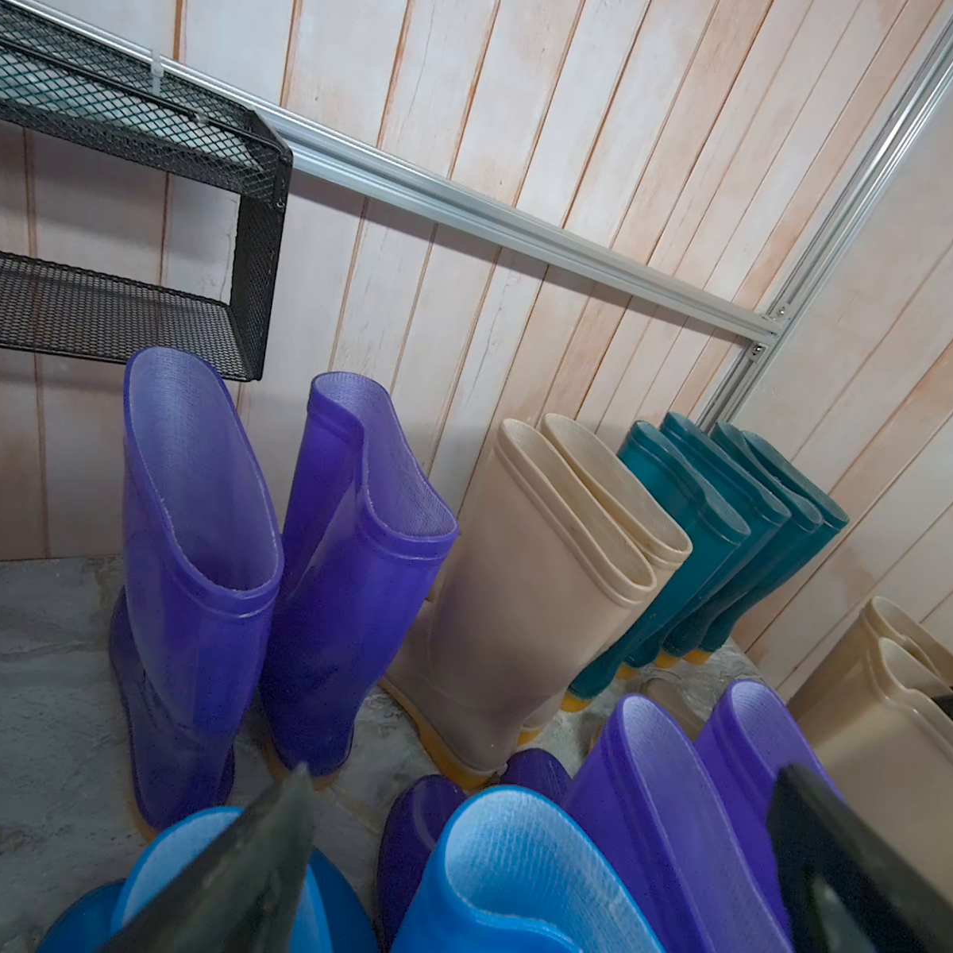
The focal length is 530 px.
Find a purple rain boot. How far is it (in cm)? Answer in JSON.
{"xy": [372, 530], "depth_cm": 26.6}
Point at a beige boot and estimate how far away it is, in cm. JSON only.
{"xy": [547, 573], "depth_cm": 35.4}
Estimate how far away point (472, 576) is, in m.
0.399
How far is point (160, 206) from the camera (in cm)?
38.6
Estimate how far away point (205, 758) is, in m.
0.295
